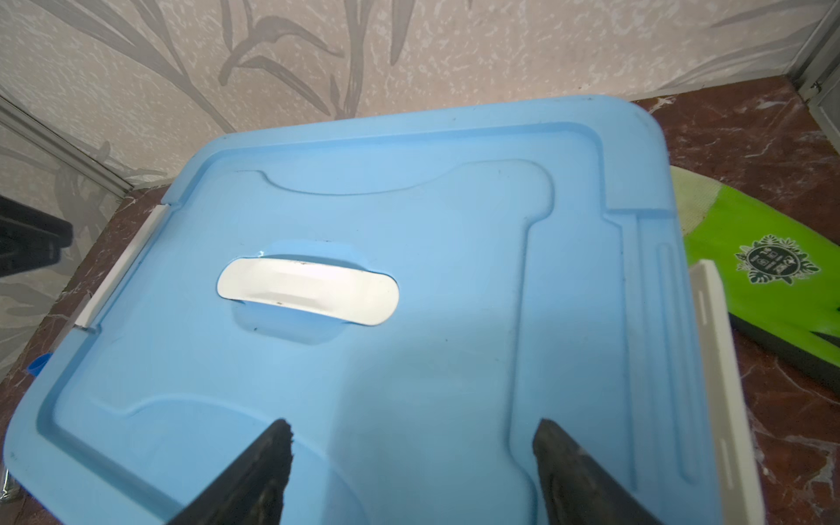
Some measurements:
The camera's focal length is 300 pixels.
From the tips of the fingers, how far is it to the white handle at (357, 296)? 6.4 centimetres
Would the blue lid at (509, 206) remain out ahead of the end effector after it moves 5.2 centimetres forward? yes
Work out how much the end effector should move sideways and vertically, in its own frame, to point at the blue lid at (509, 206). right: 4.9 centimetres, up: 4.7 centimetres
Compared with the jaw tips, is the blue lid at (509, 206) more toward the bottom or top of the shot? top
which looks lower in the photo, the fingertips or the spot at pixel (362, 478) the spot at pixel (362, 478)
